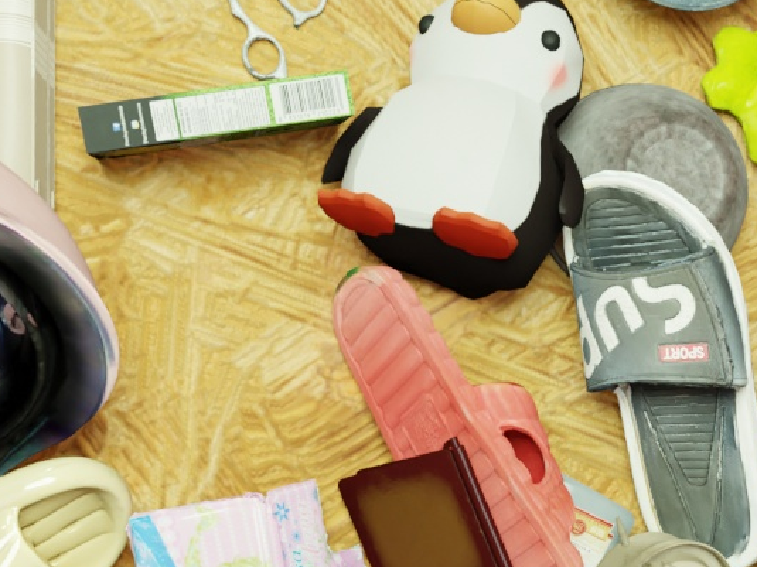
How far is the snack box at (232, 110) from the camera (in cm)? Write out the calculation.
Opposite edges: (83, 134), (349, 96)
Real size ≈ 15.6 cm
Size in the image = √((349 − 83)² + (134 − 96)²) = 269 px
Focal length ≈ 1300 px
Depth = focal length × real size / size in the image = 1300 × 15.6 / 269 = 75.4 cm
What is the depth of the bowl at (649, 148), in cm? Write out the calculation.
Opposite edges: (562, 124), (745, 215)
Real size ≈ 13.0 cm
Size in the image = √((745 − 562)² + (215 − 124)²) = 204 px
Depth = focal length × real size / size in the image = 1300 × 13.0 / 204 = 82.8 cm
